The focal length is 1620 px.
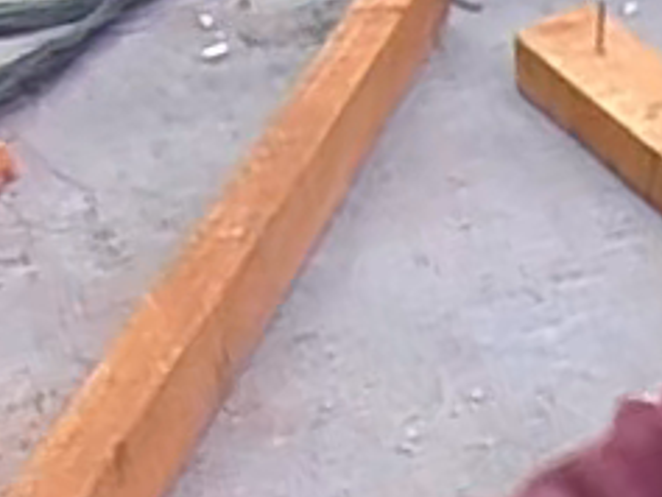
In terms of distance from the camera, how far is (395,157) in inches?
40.41

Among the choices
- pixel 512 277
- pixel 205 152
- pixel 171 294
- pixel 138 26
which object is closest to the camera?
pixel 171 294

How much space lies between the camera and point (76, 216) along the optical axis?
39.44 inches

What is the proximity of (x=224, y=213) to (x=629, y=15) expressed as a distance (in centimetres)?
40.6

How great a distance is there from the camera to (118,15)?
117.3 cm

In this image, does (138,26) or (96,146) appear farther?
(138,26)

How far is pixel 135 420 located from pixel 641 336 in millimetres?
281

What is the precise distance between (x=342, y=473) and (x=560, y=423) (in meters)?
0.12

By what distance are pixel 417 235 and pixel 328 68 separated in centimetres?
12.1

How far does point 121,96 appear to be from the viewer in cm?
110.8

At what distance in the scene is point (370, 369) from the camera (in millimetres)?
868

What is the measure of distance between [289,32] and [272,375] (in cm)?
38.9

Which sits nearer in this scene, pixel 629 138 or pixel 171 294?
pixel 171 294

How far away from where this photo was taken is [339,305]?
3.011ft

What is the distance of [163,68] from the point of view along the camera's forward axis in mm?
1132

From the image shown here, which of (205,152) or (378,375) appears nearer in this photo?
(378,375)

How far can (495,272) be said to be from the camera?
3.055ft

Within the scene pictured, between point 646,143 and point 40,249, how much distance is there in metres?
0.36

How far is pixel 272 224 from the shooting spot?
89.2cm

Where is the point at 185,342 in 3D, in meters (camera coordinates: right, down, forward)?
(-0.072, 0.046, 0.803)

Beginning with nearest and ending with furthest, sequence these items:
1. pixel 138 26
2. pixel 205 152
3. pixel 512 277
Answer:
1. pixel 512 277
2. pixel 205 152
3. pixel 138 26

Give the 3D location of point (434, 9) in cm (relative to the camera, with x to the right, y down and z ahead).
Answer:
(6.8, -15.9, 110.3)

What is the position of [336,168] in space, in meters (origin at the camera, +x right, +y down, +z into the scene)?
(0.003, -0.047, 0.963)
